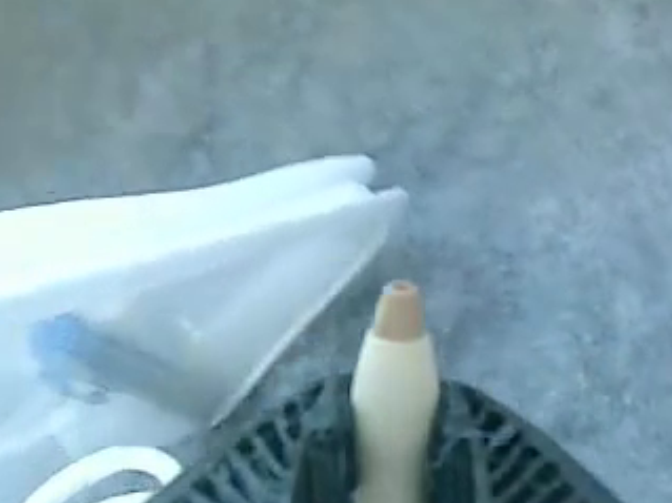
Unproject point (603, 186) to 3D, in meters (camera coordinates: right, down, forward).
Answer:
(0.074, -0.018, 0.257)

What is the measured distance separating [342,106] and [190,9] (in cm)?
10.4

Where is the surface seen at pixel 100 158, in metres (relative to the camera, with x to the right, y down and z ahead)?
(-0.099, -0.039, 0.416)

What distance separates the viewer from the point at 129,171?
400 mm

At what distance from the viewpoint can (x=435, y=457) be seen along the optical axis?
0.400 feet

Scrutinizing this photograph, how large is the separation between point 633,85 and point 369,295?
104mm

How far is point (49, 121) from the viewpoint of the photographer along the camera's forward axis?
0.448m

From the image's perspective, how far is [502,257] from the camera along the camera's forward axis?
0.273 m

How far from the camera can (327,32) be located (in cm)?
34.3

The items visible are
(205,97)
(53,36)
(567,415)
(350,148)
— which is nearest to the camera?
(567,415)

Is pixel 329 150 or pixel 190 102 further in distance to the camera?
pixel 190 102

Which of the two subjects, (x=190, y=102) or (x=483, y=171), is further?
(x=190, y=102)

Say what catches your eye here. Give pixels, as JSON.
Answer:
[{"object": "white pouch", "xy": [5, 333]}]

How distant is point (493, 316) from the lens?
271mm

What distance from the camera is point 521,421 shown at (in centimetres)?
11.7

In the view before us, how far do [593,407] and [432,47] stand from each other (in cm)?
13.1

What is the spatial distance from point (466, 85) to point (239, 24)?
0.117 metres

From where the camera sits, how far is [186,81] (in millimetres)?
390
